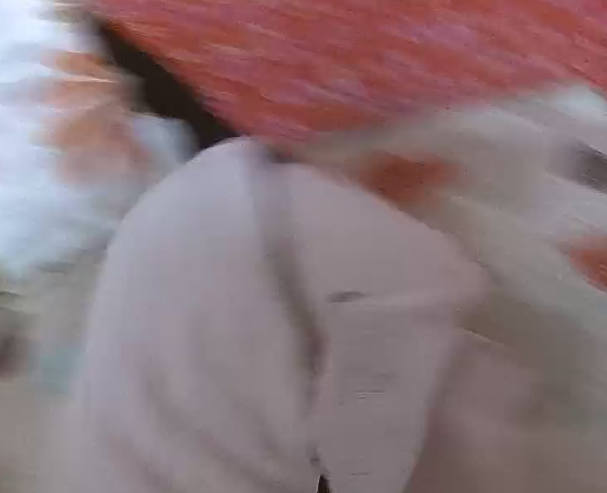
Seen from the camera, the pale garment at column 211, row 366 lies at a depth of 15 centimeters.
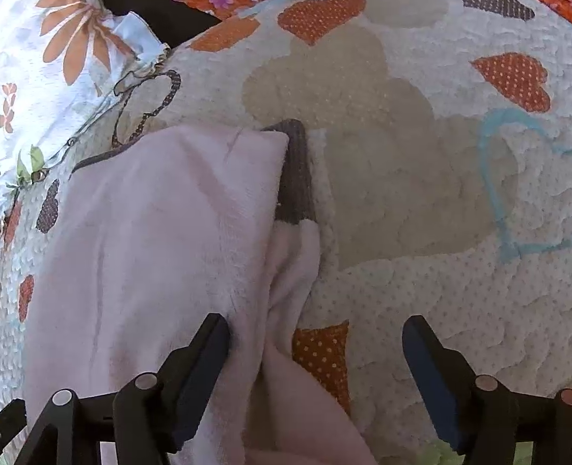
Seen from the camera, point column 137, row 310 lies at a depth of 14 centimeters.
